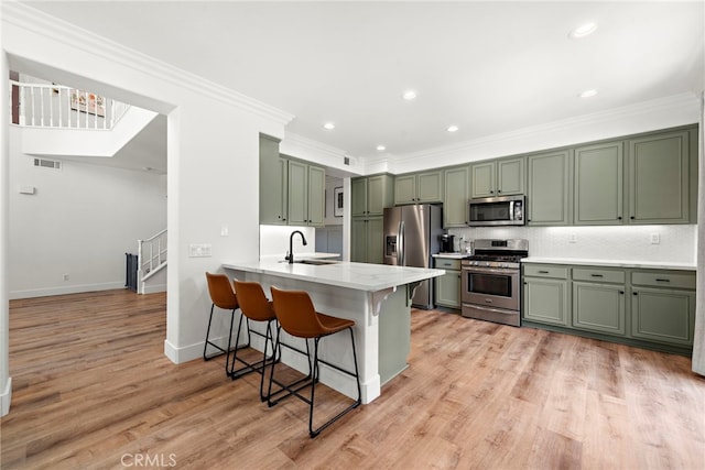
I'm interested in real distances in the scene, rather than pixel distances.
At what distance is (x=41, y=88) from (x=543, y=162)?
875 cm

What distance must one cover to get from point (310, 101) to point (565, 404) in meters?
3.68

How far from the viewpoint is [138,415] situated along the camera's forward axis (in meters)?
2.01

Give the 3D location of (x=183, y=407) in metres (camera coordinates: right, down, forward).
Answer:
(-1.21, 1.23, 2.10)

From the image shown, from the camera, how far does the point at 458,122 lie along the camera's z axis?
398 centimetres

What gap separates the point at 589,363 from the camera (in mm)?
2855

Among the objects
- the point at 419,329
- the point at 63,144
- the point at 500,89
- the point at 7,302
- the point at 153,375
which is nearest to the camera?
the point at 7,302

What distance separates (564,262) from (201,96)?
15.1 feet

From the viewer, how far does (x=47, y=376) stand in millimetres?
2521

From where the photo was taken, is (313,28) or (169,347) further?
(169,347)

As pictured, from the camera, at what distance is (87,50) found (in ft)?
7.59

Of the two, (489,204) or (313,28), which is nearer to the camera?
(313,28)

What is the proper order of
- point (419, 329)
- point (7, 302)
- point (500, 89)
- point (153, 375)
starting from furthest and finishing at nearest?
point (419, 329), point (500, 89), point (153, 375), point (7, 302)

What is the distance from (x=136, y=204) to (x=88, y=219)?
91 cm

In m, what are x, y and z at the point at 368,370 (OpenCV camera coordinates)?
(0.12, 1.01, 2.20)

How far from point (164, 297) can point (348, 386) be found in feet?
16.3

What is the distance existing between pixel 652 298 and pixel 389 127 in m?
3.64

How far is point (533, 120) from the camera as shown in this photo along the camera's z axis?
153 inches

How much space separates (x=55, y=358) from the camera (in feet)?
9.51

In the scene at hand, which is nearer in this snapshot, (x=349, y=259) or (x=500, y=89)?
(x=500, y=89)

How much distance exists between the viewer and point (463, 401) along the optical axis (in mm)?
2203

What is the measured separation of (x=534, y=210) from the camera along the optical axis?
4.16 meters

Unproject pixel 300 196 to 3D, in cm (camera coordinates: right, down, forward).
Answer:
(-81, -60, 459)
